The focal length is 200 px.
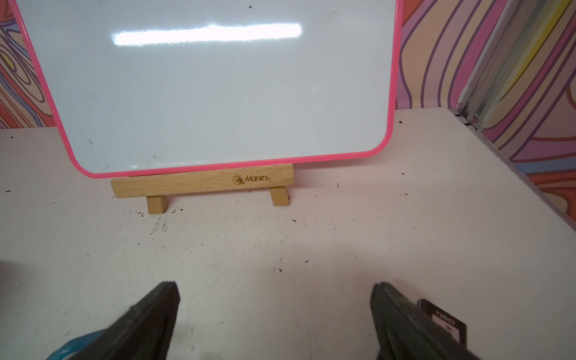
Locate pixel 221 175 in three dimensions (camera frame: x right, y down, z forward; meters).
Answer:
(-0.061, -0.003, 0.215)

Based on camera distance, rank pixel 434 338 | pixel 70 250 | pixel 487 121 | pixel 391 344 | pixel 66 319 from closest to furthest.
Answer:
pixel 434 338, pixel 391 344, pixel 66 319, pixel 70 250, pixel 487 121

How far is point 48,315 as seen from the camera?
0.575 feet

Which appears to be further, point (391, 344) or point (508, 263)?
point (508, 263)

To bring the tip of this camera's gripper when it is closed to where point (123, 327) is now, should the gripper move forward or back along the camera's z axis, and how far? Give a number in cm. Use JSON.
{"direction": "back", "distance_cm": 2.7}

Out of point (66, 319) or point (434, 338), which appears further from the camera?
point (66, 319)

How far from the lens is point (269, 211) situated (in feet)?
0.75

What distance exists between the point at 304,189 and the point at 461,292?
0.529ft

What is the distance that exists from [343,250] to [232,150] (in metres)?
0.15

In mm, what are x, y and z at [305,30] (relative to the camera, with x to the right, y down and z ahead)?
(24, -128, 185)

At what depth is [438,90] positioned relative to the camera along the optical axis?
0.36m

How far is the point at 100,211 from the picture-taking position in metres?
0.25

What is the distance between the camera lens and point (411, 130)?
12.80 inches

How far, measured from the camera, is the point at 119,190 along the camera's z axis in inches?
8.86

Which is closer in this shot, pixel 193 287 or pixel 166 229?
pixel 193 287

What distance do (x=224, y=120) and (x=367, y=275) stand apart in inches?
7.65

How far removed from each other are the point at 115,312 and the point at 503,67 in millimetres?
561

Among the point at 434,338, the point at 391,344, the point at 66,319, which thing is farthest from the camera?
the point at 66,319

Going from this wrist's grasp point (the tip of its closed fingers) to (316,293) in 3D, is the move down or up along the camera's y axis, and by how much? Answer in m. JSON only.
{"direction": "down", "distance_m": 0.040}

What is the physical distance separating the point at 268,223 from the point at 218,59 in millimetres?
161

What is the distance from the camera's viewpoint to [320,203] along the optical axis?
0.23 m

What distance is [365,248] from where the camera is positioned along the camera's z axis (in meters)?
0.19

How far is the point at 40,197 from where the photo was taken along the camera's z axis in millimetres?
281

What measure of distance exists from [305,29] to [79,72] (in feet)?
0.74

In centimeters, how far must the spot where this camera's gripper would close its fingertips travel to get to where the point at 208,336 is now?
10.4

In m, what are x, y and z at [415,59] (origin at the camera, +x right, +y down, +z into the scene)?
(0.231, -0.190, 0.342)

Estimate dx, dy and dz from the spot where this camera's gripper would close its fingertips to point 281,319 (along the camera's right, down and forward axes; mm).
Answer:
(1, 53, 66)
